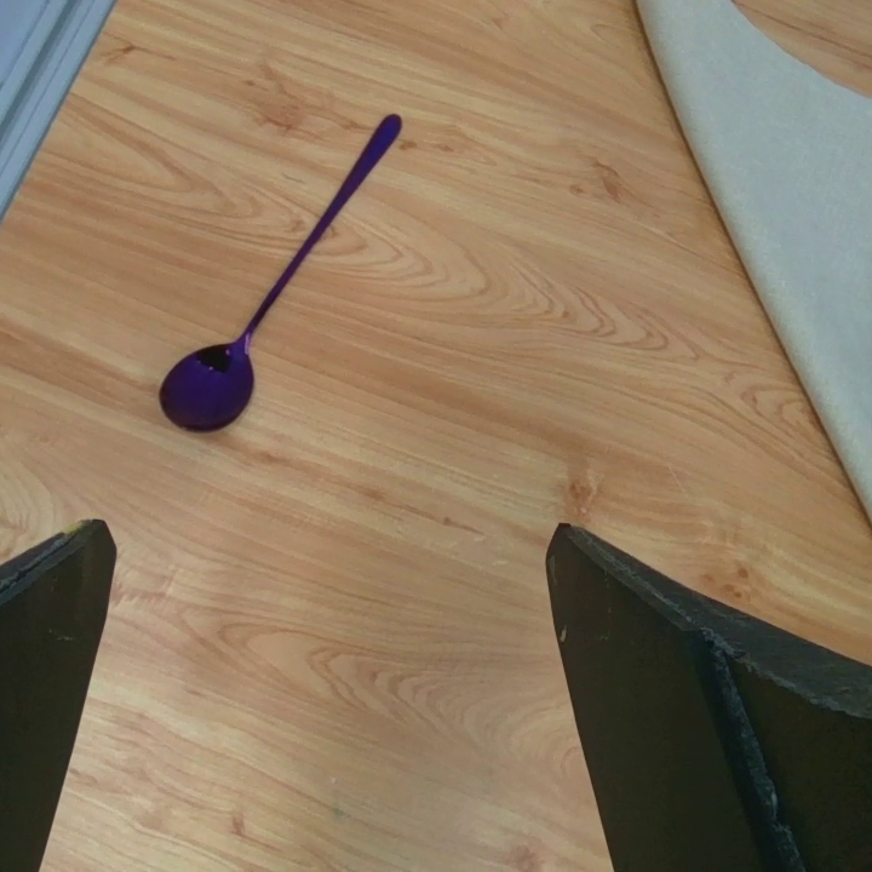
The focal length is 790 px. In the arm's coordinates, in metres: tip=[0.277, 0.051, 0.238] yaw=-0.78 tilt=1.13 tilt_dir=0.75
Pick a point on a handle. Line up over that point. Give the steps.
Handle: at (389, 128)
Where the gripper would land: (287, 602)
Gap right in the image ≈ 0.048 m
Gap up in the image ≈ 0.253 m
Image right, in the arm's axes = (cos(yaw), sin(yaw)) = (cos(-0.78), sin(-0.78)) = (0.711, -0.703)
Image up, in the arm's axes = (-sin(yaw), cos(yaw)) = (0.703, 0.711)
Move = gap right × image right + gap up × image up = 0.048 × (0.711, -0.703) + 0.253 × (0.703, 0.711) = (0.212, 0.146) m
Goal = tip + move = (0.277, 0.051) + (0.212, 0.146) = (0.489, 0.197) m
Length of the move = √(0.212² + 0.146²) = 0.257 m
Already lined up (within 0.02 m)? 0.257 ≥ 0.02, so no
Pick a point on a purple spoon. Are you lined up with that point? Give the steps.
Purple spoon: at (206, 385)
Where the gripper would land: (287, 602)
Gap right in the image ≈ -0.040 m
Gap up in the image ≈ 0.096 m
Image right, in the arm's axes = (cos(yaw), sin(yaw)) = (cos(-0.78), sin(-0.78)) = (0.711, -0.703)
Image up, in the arm's axes = (-sin(yaw), cos(yaw)) = (0.703, 0.711)
Move = gap right × image right + gap up × image up = -0.040 × (0.711, -0.703) + 0.096 × (0.703, 0.711) = (0.039, 0.096) m
Goal = tip + move = (0.277, 0.051) + (0.039, 0.096) = (0.316, 0.147) m
Length of the move = √(0.039² + 0.096²) = 0.104 m
Lined up (within 0.02 m)? 0.104 ≥ 0.02, so no
